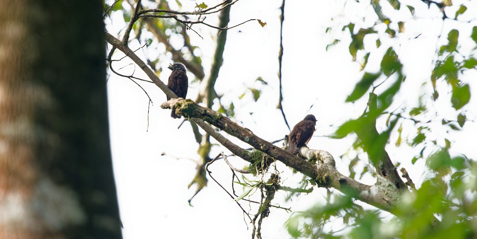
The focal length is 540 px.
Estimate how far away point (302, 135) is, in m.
1.671
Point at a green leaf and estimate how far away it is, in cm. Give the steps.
Position in the image: (358, 40)
Opposite edges: (351, 55), (366, 28)
Size in pixels = √((366 − 351)² + (55 − 28)²) = 31 px
Actual size ≈ 8.5 cm
Depth = focal length × actual size ÷ size in pixels = 540 × 8.5 ÷ 31 = 148.1 cm
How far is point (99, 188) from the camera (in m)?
0.609
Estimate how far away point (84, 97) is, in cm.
61.5
